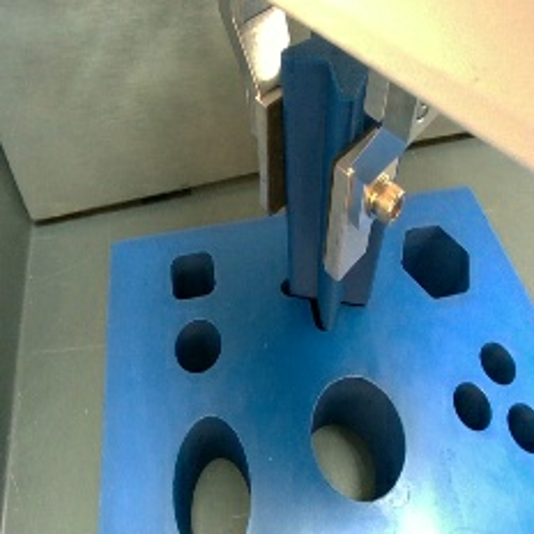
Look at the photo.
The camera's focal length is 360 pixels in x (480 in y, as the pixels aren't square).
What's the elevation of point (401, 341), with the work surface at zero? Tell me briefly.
Its height is 4.9 centimetres.
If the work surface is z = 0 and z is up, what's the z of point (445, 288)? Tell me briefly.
It's 2.3 centimetres up.
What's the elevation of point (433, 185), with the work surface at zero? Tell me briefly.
Its height is 0.0 centimetres.
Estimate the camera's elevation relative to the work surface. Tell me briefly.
It's 20.8 centimetres up.
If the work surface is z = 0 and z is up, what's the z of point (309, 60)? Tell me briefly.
Its height is 15.0 centimetres.
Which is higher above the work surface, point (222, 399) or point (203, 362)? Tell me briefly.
Point (222, 399) is higher.
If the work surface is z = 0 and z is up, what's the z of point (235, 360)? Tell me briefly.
It's 4.9 centimetres up.
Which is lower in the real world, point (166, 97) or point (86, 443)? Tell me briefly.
It's point (86, 443).
